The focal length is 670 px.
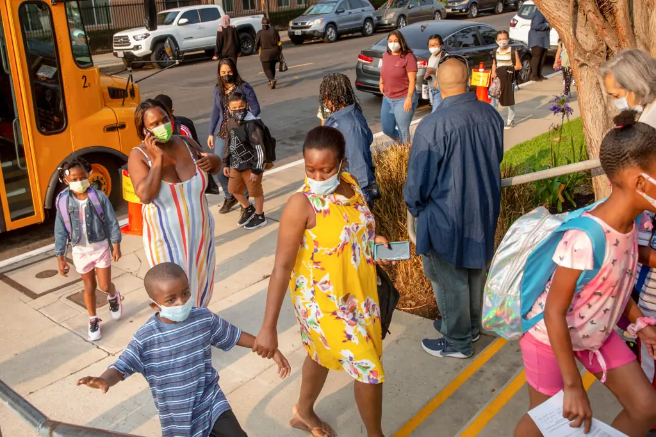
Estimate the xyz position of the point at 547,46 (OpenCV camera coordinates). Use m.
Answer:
(5.01, -3.93, 15.19)

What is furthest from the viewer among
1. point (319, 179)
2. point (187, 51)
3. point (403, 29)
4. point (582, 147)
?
point (187, 51)

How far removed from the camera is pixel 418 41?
1323cm

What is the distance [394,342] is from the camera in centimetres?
501

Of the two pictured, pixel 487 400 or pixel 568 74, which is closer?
pixel 487 400

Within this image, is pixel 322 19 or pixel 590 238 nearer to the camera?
pixel 590 238

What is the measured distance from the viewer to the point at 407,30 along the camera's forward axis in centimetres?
1377

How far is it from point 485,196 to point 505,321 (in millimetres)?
1449

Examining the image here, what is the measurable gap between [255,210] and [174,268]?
460cm

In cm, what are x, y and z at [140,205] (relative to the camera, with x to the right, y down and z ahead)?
(-205, -14, 729)

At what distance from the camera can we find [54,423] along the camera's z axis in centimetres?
202

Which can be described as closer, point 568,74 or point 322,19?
point 568,74

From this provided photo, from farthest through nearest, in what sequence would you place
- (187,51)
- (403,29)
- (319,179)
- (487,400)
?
(187,51)
(403,29)
(487,400)
(319,179)

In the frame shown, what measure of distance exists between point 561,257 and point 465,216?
65.4 inches

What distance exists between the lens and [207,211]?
457 centimetres

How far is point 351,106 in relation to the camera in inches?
207

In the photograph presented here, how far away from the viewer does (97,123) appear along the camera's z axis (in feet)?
25.5

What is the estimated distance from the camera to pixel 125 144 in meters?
8.12

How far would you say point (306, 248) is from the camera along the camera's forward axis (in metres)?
3.41

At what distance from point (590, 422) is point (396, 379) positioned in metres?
1.92

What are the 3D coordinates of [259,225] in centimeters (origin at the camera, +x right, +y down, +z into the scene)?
(-78, 8, 760)

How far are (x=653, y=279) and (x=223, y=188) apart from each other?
18.4 feet

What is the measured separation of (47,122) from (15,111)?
1.22 feet
